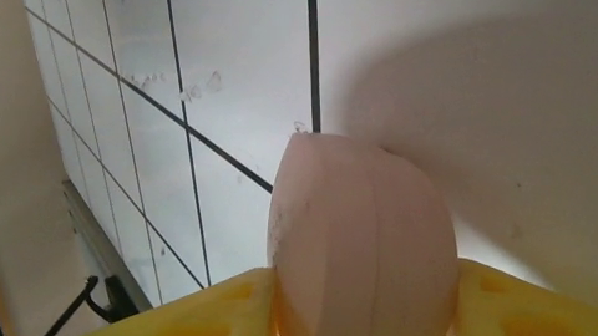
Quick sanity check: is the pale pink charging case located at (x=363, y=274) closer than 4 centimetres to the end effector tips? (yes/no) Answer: Yes.
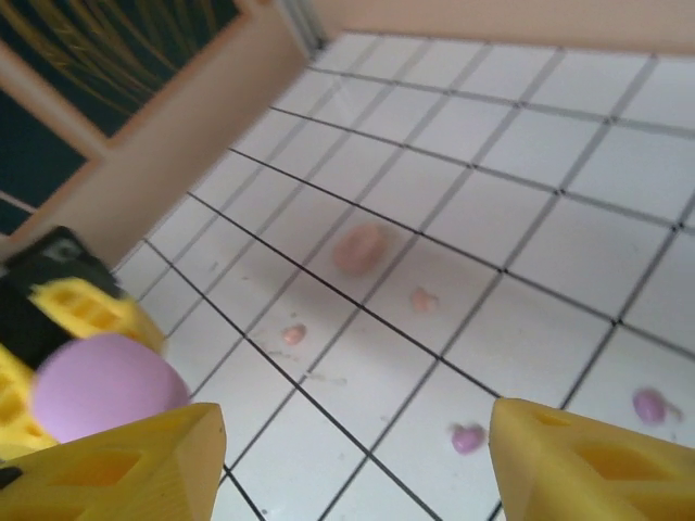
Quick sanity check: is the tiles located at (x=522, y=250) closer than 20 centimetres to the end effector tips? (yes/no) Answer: No.
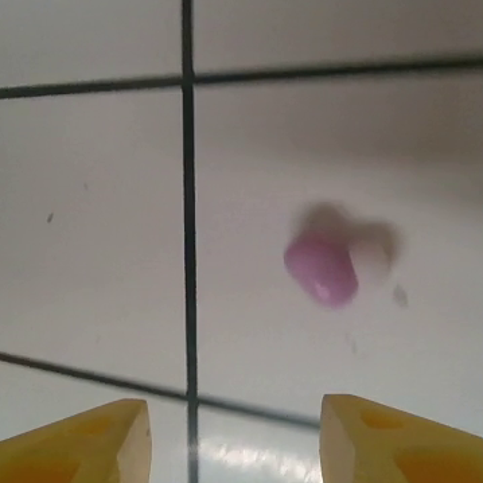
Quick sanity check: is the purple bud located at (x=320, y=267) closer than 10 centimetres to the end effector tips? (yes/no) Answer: Yes.
